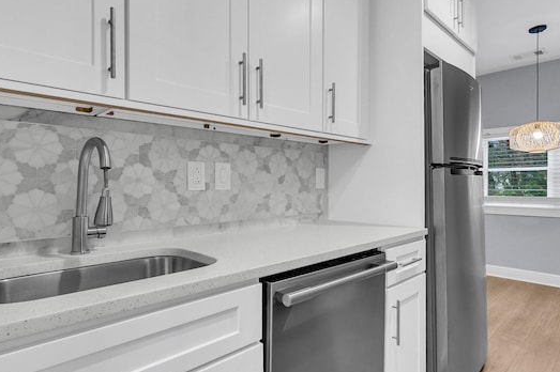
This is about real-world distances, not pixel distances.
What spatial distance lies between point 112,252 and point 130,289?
52 cm

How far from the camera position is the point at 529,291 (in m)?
3.59

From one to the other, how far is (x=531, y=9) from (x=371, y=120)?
2.01 metres

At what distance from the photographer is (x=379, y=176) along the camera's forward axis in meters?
1.98

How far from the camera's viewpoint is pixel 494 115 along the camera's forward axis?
13.9 feet

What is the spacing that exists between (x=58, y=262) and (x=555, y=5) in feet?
12.1

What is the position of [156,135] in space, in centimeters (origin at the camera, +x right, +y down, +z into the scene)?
(-50, -21, 150)

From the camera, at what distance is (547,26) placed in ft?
10.1

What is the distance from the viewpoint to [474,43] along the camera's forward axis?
237cm

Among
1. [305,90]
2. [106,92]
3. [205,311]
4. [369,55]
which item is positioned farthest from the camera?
[369,55]

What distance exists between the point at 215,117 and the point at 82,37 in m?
0.45

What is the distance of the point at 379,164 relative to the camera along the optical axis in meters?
1.98

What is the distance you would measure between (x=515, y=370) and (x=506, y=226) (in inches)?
98.9

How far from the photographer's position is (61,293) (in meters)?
1.13

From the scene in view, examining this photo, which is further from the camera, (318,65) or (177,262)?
(318,65)

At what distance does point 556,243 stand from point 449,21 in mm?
3099

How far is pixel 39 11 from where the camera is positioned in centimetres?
97

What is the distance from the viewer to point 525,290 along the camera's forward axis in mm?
3635

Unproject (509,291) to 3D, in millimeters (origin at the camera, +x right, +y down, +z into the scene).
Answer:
(2421, 1113, 3608)

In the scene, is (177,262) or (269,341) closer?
(269,341)

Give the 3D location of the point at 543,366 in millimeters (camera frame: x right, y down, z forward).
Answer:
(1641, 1123, 2100)

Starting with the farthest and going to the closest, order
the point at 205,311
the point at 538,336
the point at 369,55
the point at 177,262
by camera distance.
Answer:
the point at 538,336, the point at 369,55, the point at 177,262, the point at 205,311

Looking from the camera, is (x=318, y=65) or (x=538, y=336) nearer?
(x=318, y=65)
